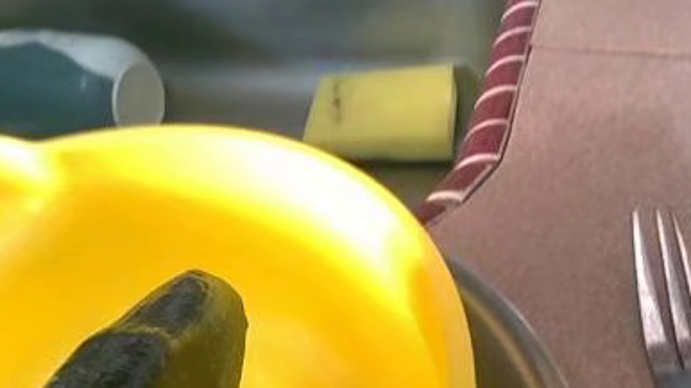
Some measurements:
(1) Say the depth of the mug at (45, 83).
Options: 70.8 centimeters | 45.5 centimeters
Solution: 45.5 centimeters
(2) Say the depth of the yellow sponge at (394, 115).
Options: 45.9 centimeters | 88.9 centimeters
Solution: 45.9 centimeters
(3) Say the depth of the fork at (677, 347).
Options: 5.3 centimeters | 9.3 centimeters | 16.3 centimeters
Solution: 16.3 centimeters
(4) What's the physical length of the yellow sponge at (394, 115)?
Options: 1.6 centimeters | 5.3 centimeters | 9.5 centimeters | 2.9 centimeters
Solution: 9.5 centimeters
